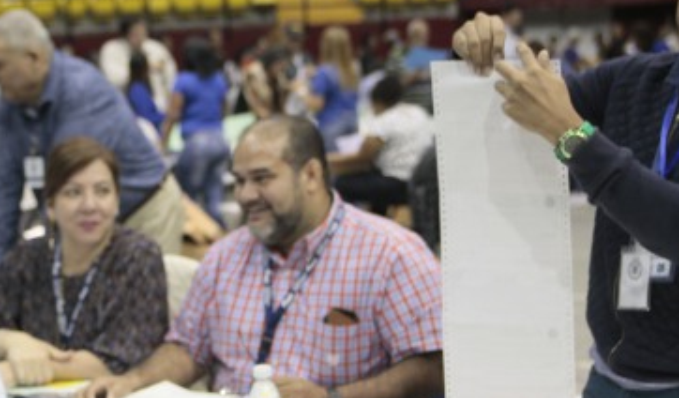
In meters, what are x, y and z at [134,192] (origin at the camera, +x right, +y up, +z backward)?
(-0.78, 0.03, -4.66)

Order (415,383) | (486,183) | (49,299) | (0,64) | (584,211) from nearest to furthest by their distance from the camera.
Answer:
1. (486,183)
2. (415,383)
3. (49,299)
4. (0,64)
5. (584,211)

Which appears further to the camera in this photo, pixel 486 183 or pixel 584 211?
pixel 584 211

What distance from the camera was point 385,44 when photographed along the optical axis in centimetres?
1807

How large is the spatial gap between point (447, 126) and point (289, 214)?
94cm

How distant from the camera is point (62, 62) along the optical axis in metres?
4.57

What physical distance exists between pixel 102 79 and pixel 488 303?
281cm

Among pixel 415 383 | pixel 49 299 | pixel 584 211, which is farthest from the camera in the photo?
pixel 584 211

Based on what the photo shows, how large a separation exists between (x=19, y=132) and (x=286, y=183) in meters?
1.91

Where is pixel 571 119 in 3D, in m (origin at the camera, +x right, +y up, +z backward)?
(0.36, 0.12, -2.01)

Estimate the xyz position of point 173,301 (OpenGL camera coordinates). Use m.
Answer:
(-0.48, -0.29, -3.53)

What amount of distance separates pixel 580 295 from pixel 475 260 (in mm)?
4810

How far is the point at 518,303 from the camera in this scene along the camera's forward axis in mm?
2141

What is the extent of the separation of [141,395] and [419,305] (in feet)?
2.27

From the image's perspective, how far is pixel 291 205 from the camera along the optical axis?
303 cm

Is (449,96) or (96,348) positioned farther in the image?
(96,348)

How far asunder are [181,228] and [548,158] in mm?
2916

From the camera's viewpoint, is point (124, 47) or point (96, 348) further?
point (124, 47)

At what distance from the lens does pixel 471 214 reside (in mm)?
2157

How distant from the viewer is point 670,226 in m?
1.99

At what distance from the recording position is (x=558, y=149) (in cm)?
201

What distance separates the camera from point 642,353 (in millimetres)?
2281

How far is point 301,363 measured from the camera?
2.99 m
